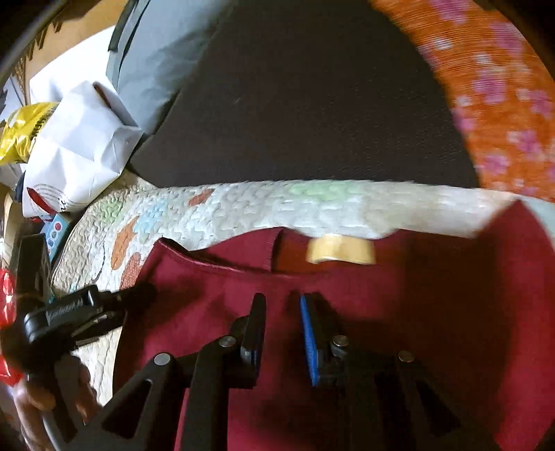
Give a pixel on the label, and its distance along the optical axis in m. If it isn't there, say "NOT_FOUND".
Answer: [342, 249], 0.14m
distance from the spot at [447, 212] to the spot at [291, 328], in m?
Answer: ~0.15m
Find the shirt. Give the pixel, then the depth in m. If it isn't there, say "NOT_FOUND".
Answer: [434, 312], 0.09m
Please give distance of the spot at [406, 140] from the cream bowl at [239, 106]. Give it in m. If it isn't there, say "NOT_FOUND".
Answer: NOT_FOUND
